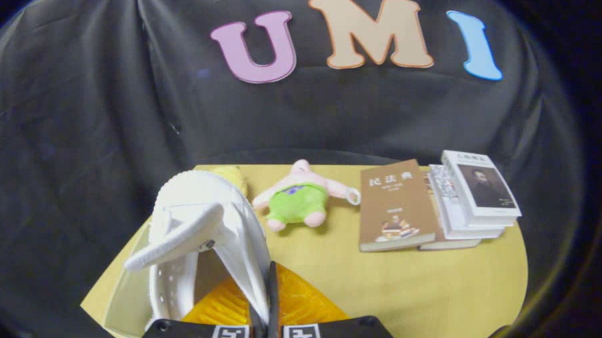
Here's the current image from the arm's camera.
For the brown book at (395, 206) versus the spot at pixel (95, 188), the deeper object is the spot at pixel (95, 188).
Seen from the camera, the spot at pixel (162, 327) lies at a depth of 5 centimeters.
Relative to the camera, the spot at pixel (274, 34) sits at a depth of 64 centimeters.
